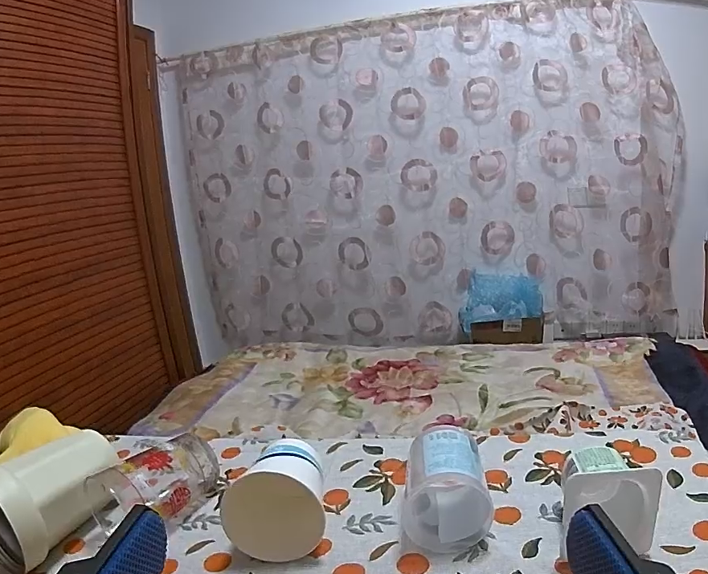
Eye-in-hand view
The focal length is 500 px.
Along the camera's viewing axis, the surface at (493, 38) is 1.9m out.
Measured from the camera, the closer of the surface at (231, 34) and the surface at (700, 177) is the surface at (700, 177).
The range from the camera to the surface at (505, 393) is 1.1m.
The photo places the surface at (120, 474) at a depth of 0.3m.
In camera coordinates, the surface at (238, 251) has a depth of 2.4m.
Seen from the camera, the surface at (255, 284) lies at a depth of 2.4m.
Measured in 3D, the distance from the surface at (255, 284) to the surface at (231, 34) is 1.3m.
